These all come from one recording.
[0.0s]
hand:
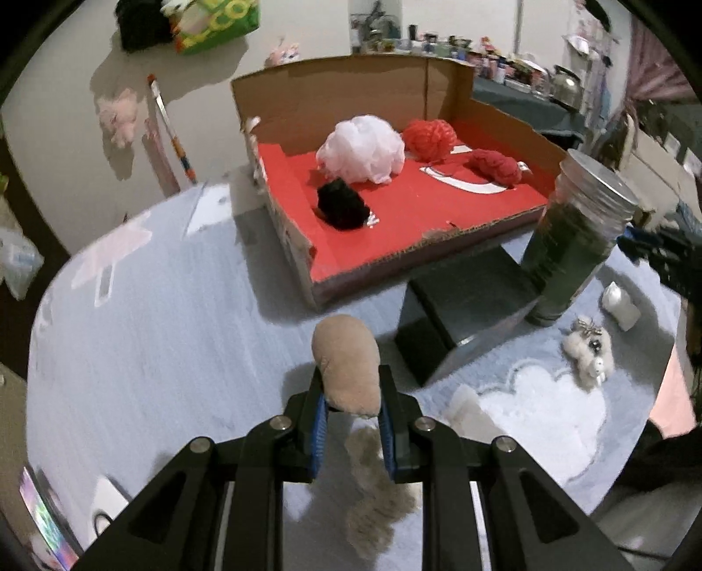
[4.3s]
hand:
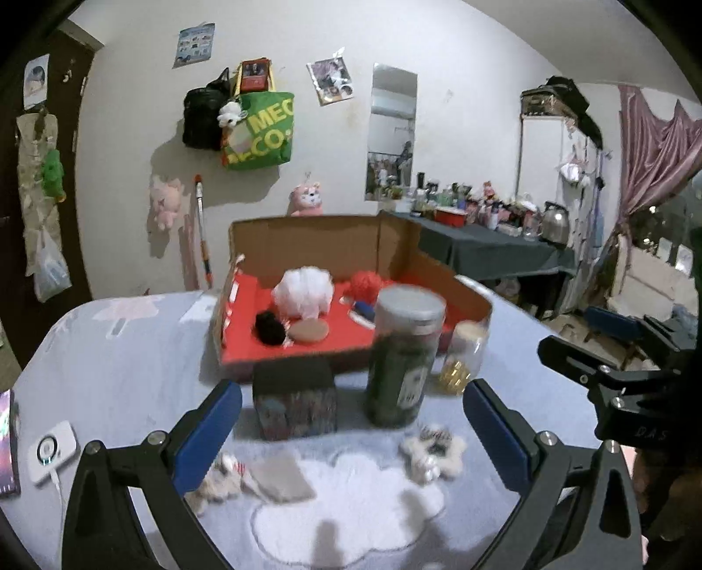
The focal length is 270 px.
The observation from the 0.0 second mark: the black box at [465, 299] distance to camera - 119 millimeters
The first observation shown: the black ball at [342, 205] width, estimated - 36 millimeters
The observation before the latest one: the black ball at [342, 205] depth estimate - 216 millimeters
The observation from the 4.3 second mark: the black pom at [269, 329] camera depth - 336 millimeters
